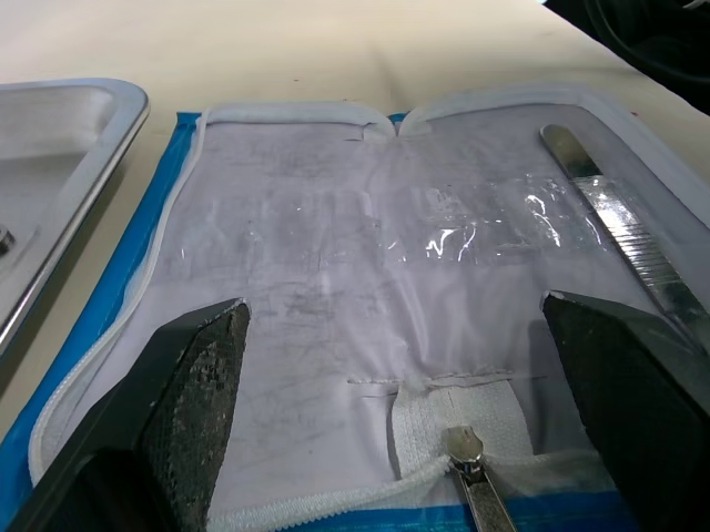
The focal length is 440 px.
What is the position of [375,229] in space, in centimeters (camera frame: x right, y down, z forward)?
(0.5, -1.0, 13.5)

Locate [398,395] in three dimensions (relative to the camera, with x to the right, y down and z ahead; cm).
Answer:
(0.9, 3.0, 9.8)

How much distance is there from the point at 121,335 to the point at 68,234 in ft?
0.12

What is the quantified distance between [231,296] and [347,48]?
21.4 centimetres

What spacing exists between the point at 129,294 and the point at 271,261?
0.04m

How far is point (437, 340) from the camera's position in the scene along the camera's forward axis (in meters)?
0.11

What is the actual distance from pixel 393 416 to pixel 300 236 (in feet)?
0.21

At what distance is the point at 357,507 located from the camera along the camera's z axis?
0.265 feet

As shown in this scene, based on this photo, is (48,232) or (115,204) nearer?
(48,232)

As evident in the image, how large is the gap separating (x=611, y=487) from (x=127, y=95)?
21.0 centimetres

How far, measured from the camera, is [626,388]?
69 millimetres

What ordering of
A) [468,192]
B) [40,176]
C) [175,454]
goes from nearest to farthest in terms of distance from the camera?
[175,454]
[468,192]
[40,176]

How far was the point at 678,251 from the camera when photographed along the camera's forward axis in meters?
0.12

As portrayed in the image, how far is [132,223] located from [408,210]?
0.09 metres

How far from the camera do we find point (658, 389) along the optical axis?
6.2 cm

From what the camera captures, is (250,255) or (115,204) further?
(115,204)

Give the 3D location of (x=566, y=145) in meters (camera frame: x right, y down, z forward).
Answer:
(0.077, -0.044, 0.161)

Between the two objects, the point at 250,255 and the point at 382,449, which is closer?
the point at 382,449

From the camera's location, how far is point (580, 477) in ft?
0.27

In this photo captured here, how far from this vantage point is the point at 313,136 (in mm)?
180

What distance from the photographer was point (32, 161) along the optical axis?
18.5 cm

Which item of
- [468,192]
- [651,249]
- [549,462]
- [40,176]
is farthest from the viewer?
[40,176]

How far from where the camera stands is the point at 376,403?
0.317 feet
